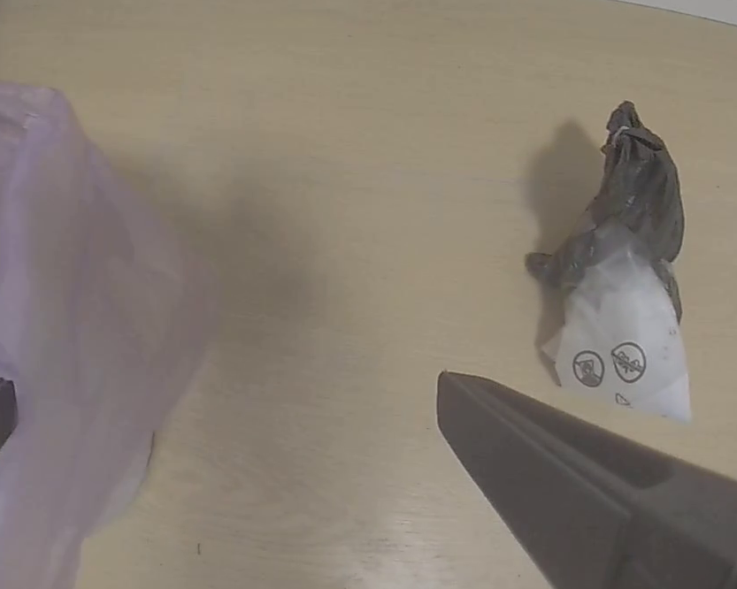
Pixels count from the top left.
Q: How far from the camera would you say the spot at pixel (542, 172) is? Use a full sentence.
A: The image puts the spot at pixel (542, 172) at a depth of 40.1 centimeters.
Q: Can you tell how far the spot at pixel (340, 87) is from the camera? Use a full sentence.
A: The camera sees the spot at pixel (340, 87) at a depth of 41.0 centimeters.
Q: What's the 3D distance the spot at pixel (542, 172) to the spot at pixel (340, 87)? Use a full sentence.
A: The vector from the spot at pixel (542, 172) to the spot at pixel (340, 87) has a length of 19.9 centimeters.
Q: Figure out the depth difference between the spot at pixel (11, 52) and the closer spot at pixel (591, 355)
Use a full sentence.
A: Taking the spot at pixel (591, 355) as the reference, the spot at pixel (11, 52) is farther away by 8.0 centimeters.
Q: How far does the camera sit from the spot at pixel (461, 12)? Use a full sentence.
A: Looking through the camera, the spot at pixel (461, 12) is about 44.8 centimeters away.
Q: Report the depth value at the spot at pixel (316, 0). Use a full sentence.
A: Measured from the camera, the spot at pixel (316, 0) is 44.1 centimeters away.
